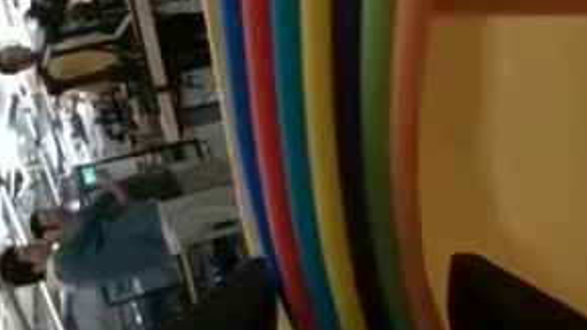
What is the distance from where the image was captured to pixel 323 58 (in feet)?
0.23

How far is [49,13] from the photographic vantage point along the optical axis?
2.62 metres

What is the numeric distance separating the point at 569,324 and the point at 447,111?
0.450 ft

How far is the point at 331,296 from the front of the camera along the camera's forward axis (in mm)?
85

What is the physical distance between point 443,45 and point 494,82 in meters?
0.02

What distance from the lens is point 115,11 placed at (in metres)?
2.61

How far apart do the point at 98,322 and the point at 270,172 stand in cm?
509.2

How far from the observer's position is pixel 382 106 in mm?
72

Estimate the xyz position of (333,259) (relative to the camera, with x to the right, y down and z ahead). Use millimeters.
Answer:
(5, 12, 82)

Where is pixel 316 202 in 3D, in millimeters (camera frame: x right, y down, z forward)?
(3, 5, 79)

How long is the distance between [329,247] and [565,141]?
0.361 feet

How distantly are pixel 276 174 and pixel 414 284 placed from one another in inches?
0.90

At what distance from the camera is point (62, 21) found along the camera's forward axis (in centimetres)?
264.0

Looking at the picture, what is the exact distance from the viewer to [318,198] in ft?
0.26

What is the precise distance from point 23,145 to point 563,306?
4907mm

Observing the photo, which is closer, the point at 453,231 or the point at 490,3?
the point at 490,3

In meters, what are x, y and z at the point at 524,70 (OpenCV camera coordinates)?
(0.062, -0.026, 0.178)

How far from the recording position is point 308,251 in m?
0.08

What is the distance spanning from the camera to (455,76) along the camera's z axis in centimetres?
20.3
